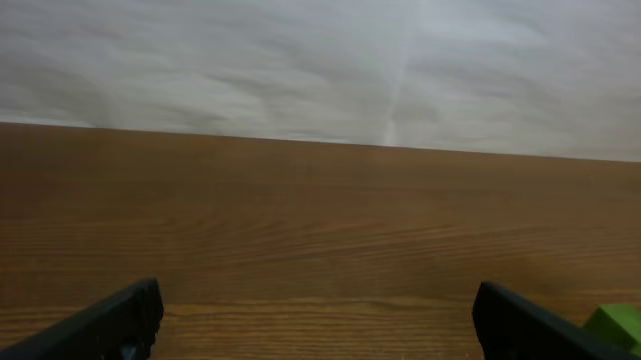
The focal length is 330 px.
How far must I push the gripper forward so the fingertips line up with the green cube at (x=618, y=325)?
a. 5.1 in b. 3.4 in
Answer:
b. 3.4 in
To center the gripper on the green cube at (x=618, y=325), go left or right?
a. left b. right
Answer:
b. right
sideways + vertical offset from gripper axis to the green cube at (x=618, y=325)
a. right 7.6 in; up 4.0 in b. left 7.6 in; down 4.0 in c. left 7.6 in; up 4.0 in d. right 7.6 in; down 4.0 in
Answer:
d. right 7.6 in; down 4.0 in
